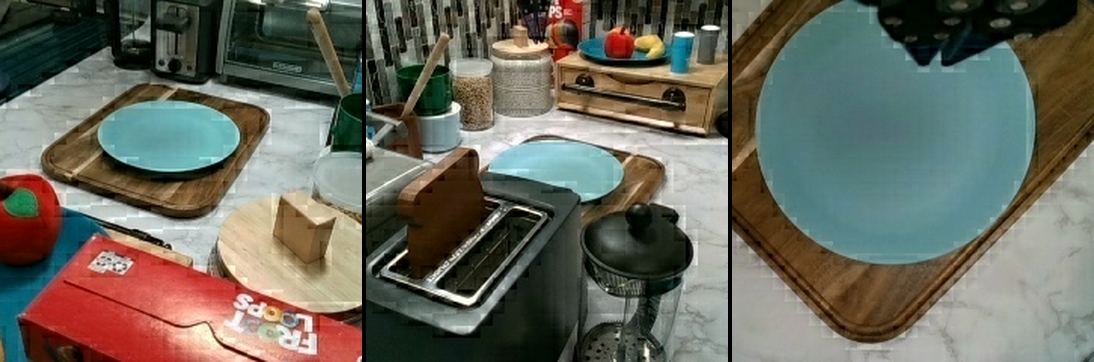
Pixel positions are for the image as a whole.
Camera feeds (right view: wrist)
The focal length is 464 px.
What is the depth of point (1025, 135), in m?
0.411
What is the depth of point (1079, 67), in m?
0.429
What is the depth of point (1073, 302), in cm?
42.8
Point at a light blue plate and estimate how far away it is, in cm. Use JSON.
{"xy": [897, 142], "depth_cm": 44.1}
